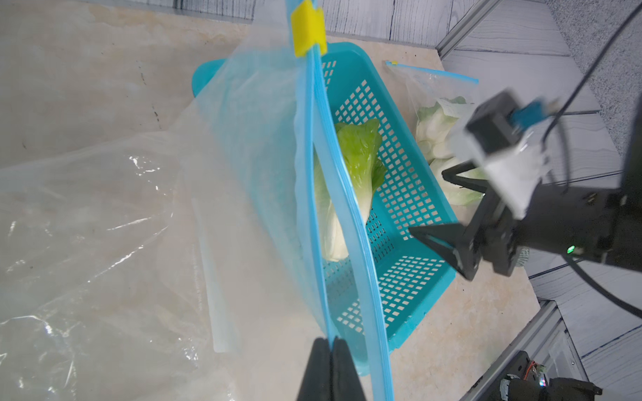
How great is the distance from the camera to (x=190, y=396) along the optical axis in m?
0.24

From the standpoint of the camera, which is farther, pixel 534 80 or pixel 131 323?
pixel 534 80

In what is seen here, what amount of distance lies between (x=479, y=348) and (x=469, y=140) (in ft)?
1.52

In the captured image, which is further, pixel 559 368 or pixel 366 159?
pixel 559 368

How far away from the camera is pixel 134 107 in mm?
302

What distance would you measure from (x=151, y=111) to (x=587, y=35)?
778 millimetres

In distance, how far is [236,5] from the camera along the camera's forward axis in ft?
1.29

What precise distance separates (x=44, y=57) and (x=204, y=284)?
11.76 inches

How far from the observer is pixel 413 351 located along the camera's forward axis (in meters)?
0.38

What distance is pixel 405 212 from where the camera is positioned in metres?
0.40

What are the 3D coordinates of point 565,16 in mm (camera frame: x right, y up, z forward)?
(494, 350, 491)

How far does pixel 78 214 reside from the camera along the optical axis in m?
0.25

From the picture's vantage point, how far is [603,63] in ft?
1.50

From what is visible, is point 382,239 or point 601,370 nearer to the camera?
point 382,239

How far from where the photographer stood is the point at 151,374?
237 mm

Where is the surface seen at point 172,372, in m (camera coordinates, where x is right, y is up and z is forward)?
(-0.158, -0.172, 0.244)

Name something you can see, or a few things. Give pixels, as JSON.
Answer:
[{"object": "clear plastic zipper bag", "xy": [254, 153]}, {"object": "yellow slider", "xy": [308, 26]}]

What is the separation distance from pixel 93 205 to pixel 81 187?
0.071 feet
